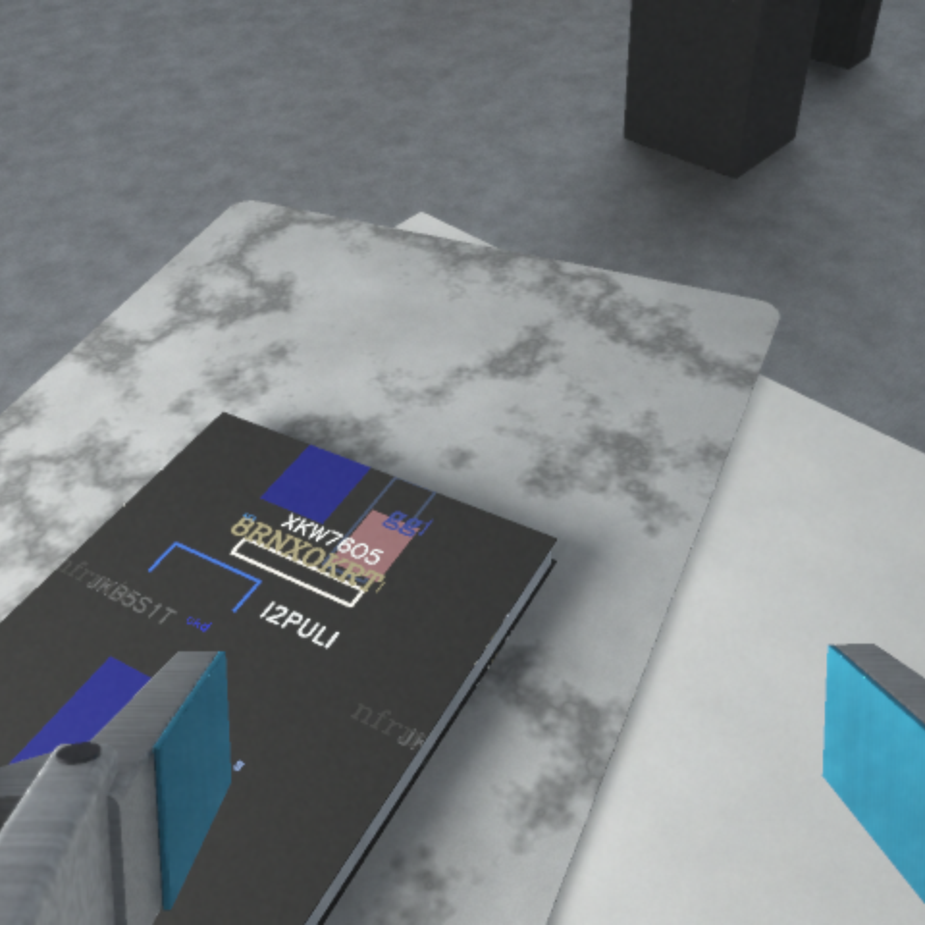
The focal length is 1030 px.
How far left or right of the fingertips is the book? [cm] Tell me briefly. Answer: I'd say 6.5cm to the left.
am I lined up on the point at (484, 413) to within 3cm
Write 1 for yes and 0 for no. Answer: 1
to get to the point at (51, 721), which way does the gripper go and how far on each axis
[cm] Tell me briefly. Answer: I'd say 15.1cm to the left, 8.2cm down and 19.7cm forward.
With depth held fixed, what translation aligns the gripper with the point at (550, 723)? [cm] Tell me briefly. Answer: Shift it 2.4cm to the right and 8.4cm down.
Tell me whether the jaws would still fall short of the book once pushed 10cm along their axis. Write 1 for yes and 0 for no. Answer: 1
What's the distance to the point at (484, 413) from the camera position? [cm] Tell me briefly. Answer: 48.2cm or so.
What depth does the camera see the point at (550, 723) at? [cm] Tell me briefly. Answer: It's about 36.3cm away.
